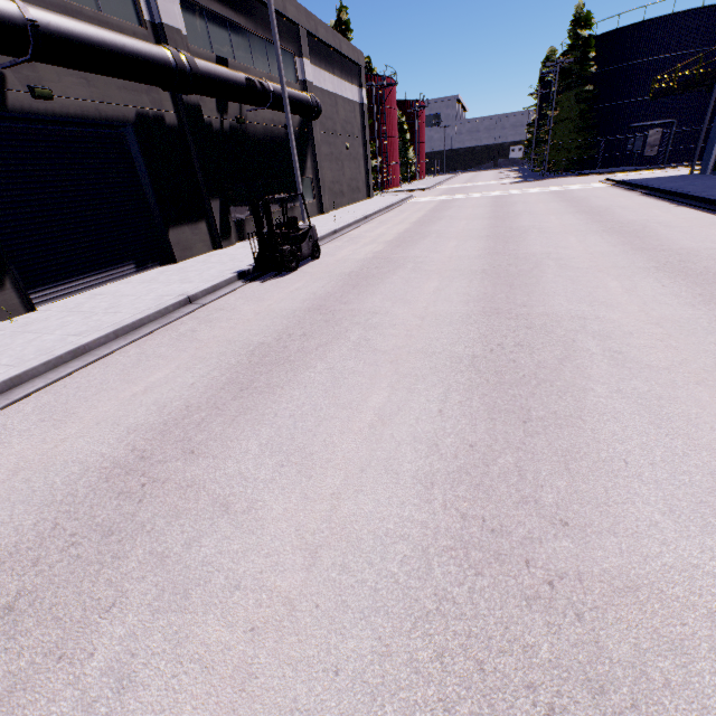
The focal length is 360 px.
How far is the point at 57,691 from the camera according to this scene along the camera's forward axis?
7.22 feet

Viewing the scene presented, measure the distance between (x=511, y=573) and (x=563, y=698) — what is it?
0.69 metres

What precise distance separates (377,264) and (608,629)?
10.2 m

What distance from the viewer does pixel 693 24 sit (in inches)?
1254

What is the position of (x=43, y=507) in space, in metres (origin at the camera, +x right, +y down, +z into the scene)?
(-3.14, 1.49, 3.57)

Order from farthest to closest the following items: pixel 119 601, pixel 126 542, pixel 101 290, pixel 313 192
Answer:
pixel 313 192, pixel 101 290, pixel 126 542, pixel 119 601

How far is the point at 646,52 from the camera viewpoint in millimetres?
33844

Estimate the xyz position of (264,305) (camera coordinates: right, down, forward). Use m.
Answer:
(-2.26, -1.26, 8.65)

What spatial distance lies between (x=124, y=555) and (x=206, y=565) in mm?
764

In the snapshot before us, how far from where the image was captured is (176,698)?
83.1 inches

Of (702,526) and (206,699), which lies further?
(702,526)

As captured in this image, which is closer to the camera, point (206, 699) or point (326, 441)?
point (206, 699)

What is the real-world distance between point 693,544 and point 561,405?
1755mm

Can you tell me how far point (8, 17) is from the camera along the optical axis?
7.36 m

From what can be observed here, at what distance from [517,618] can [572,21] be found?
5072 centimetres

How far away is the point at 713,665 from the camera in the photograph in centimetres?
200

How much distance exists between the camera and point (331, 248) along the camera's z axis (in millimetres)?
14422

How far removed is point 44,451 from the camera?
4383mm

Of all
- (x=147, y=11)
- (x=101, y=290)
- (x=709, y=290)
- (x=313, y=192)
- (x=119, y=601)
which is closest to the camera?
(x=119, y=601)

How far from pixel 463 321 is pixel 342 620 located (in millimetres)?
5280

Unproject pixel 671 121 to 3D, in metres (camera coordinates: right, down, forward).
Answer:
(30.49, -22.99, 34.78)

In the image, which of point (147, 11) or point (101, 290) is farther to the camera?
point (147, 11)

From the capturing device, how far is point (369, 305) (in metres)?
7.89
